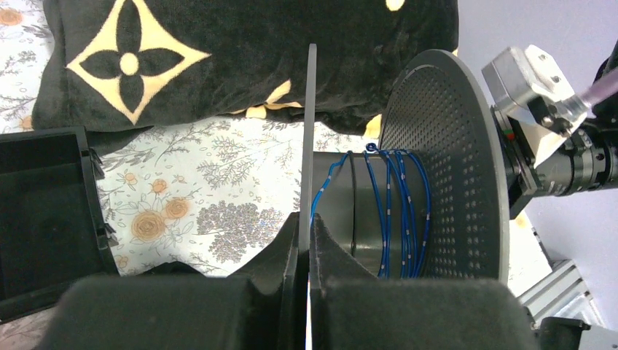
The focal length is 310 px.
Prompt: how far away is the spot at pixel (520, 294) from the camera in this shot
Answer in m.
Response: 0.618 m

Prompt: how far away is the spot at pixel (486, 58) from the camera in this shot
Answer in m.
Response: 0.765 m

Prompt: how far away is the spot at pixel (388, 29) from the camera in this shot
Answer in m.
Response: 0.444 m

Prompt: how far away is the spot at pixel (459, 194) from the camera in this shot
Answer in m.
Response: 0.124 m

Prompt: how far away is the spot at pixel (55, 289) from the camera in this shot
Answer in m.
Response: 0.318 m

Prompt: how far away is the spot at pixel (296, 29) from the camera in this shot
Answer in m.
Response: 0.383 m

